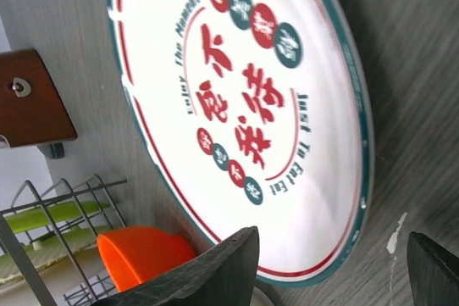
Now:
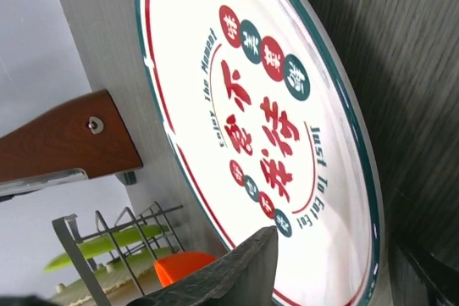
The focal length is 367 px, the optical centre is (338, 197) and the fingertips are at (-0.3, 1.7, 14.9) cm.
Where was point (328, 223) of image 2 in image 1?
[306, 187]
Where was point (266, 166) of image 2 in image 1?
[241, 133]
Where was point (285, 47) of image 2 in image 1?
[280, 15]
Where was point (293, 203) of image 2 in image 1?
[268, 169]
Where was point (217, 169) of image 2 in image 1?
[181, 137]
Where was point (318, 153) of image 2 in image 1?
[303, 120]
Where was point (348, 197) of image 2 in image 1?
[332, 161]
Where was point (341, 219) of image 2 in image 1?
[321, 183]
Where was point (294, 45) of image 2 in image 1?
[290, 14]
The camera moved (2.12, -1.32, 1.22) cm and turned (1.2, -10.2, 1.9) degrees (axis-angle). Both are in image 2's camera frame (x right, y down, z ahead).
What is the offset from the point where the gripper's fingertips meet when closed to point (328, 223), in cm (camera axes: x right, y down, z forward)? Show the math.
Same point in image 1: (306, 187)
Lens distortion: small
With the camera's turn undone = (306, 187) rotated by (-1.2, 10.2, -1.9) degrees = (371, 195)
Shift in x = 371 - 328 = 43 px
Pixels from centre = 371 - 338 = 33 px
Depth = (focal length * move right - pixels from centre * move ahead) / shift = (367 * 2.12 - 33 * 1.22) / 43 = (778.04 - 40.26) / 43 = 737.78 / 43 = 17.2 cm
Right of the camera = (x - centre x) * depth / focal length = (328 - 338) * 17.2 / 367 = -0.5 cm
Down from the camera = (y - centre y) * depth / focal length = (223 - 197) * 17.2 / 367 = 1.2 cm
Offset = (right, down, depth) - fingertips = (-0.5, 1.2, 17.2) - (-0.3, 1.7, 14.9) = (-0.2, -0.5, 2.3) cm
Is that point where the fingertips would close? no
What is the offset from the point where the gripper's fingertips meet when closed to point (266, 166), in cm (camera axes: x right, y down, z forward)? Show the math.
Same point in image 1: (241, 133)
Lens distortion: small
With the camera's turn undone = (241, 133) rotated by (-1.2, 10.2, -1.9) degrees = (307, 145)
Shift in x = 307 - 266 = 41 px
Pixels from centre = 307 - 338 = -31 px
Depth = (focal length * move right - pixels from centre * move ahead) / shift = (367 * 2.12 - (-31) * 1.22) / 41 = (778.04 - (-37.82)) / 41 = 815.86 / 41 = 19.9 cm
Right of the camera = (x - centre x) * depth / focal length = (266 - 338) * 19.9 / 367 = -3.9 cm
Down from the camera = (y - centre y) * depth / focal length = (166 - 197) * 19.9 / 367 = -1.7 cm
Offset = (right, down, depth) - fingertips = (-3.9, -1.7, 19.9) - (-0.3, 1.7, 14.9) = (-3.6, -3.4, 5.0) cm
Is that point where the fingertips would close? no
